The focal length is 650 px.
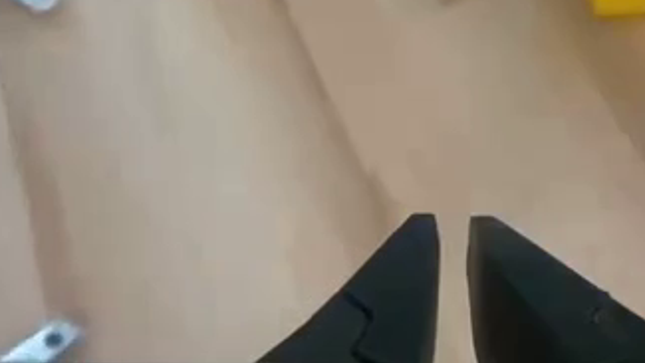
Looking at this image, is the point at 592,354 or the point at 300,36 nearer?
the point at 592,354

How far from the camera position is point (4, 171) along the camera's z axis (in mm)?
299

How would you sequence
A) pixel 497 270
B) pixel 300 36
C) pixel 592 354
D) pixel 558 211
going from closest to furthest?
pixel 592 354, pixel 497 270, pixel 558 211, pixel 300 36

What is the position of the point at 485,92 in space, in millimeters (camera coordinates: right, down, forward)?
(75, -41, 285)

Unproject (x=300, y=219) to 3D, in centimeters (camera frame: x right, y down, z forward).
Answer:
(-0.8, 1.5, 27.3)

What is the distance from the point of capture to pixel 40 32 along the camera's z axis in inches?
12.92

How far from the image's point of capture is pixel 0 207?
29.3 cm

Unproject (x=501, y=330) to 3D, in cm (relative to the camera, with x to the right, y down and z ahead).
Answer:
(2.4, 2.0, 8.5)

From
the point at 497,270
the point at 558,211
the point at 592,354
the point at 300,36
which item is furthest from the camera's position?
the point at 300,36

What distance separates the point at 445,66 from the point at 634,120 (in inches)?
3.47

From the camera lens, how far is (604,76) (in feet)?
0.921

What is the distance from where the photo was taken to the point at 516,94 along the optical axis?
0.928 ft

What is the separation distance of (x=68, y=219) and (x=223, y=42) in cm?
10.4

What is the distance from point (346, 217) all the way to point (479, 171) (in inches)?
2.35

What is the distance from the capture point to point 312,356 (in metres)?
0.062

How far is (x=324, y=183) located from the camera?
0.278m

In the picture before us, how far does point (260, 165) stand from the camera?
28.5 cm

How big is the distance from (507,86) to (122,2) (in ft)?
0.639

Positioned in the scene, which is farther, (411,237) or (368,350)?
(411,237)

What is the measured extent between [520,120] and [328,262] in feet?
0.344

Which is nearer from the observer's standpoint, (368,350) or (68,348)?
(368,350)

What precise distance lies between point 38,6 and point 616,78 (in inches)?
10.95

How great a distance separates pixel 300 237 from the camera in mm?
270
